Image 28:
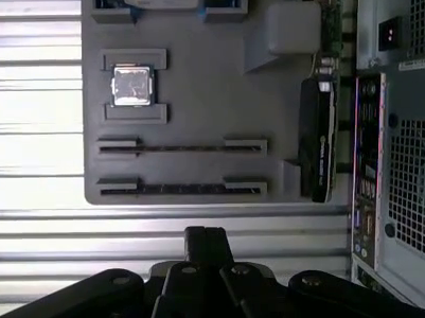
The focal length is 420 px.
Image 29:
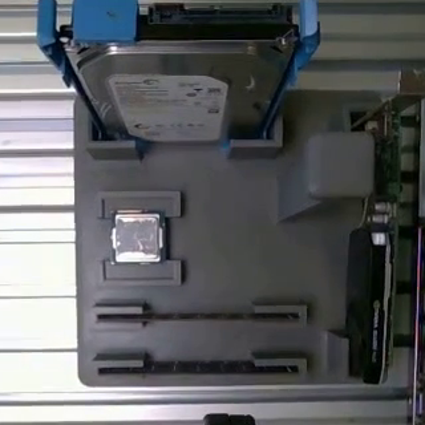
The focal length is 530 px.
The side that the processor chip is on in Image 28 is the left.
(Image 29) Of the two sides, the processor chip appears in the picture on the left.
